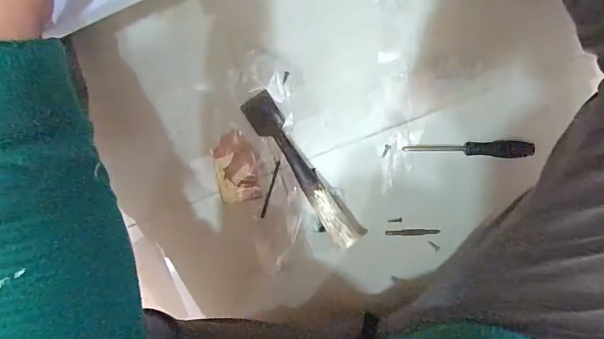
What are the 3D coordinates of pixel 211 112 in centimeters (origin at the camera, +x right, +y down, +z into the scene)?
(-10.8, -6.8, 50.4)

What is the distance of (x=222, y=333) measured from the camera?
373 millimetres

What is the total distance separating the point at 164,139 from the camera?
1.786 ft

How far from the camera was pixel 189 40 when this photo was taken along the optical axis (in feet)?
1.599

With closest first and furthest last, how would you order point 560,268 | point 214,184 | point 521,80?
point 560,268 < point 521,80 < point 214,184

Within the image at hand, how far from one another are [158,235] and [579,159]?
0.480 m

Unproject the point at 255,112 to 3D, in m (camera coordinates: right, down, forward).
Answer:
(-0.055, -0.068, 0.503)

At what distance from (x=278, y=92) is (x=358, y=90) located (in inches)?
3.73

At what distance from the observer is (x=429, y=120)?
1.606 feet

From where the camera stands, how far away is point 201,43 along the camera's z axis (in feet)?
1.610

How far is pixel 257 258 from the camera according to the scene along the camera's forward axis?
0.523 m

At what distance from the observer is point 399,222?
0.509 m

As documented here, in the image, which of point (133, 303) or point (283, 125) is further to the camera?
point (283, 125)

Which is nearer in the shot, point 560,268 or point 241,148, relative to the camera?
point 560,268

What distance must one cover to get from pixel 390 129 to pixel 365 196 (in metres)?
0.085

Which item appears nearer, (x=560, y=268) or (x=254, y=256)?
(x=560, y=268)

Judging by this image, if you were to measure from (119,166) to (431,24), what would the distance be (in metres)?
0.408

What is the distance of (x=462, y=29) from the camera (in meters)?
0.464

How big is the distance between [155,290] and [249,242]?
149 millimetres

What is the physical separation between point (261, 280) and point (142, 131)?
0.240m

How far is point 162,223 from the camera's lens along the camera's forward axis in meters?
0.563

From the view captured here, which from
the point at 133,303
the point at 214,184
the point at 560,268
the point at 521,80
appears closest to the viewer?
the point at 133,303

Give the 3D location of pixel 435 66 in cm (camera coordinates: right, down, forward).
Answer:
(15.2, -11.8, 48.0)
